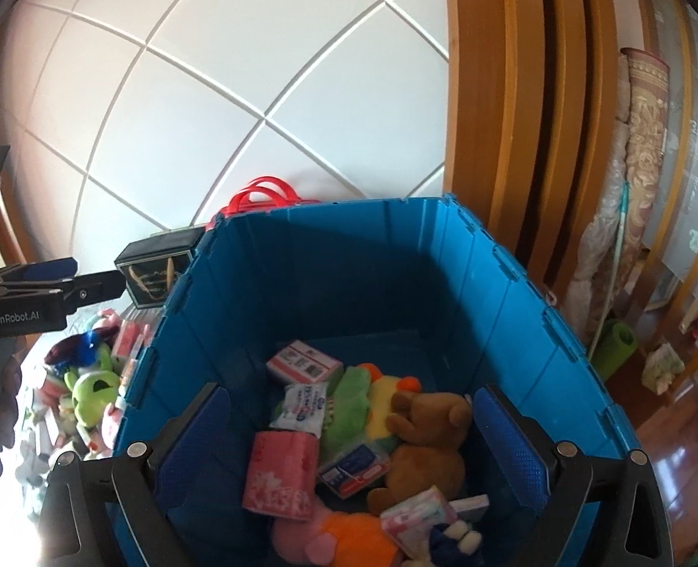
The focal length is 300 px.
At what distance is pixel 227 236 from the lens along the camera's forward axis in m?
0.404

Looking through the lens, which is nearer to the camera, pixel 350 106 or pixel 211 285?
pixel 211 285

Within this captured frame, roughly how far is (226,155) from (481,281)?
59.6cm

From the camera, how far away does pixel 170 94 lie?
485 millimetres

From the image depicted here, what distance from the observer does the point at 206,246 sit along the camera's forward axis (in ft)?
1.153

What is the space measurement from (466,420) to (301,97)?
0.666 metres

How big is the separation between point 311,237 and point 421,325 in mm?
276

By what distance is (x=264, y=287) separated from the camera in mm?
493

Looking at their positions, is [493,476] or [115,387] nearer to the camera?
[493,476]

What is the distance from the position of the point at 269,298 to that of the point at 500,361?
38.0 centimetres

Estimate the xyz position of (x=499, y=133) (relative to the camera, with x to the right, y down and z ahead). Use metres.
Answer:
(0.324, -0.332, 0.527)

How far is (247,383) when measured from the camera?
39.6 cm

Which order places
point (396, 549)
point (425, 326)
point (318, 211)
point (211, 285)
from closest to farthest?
1. point (396, 549)
2. point (211, 285)
3. point (318, 211)
4. point (425, 326)

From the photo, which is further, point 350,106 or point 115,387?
point 350,106

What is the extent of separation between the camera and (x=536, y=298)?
253 millimetres

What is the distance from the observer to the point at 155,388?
20.2 cm

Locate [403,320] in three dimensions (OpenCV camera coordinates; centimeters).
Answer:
(10.7, 7.3, 57.4)

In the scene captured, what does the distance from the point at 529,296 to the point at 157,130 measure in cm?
79.0

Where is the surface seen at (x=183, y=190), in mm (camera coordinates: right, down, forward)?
(-414, -236, 637)

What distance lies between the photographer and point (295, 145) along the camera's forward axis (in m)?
0.616

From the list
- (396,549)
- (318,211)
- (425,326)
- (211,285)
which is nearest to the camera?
(396,549)

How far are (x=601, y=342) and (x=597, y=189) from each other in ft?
2.162

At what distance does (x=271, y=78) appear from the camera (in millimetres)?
513
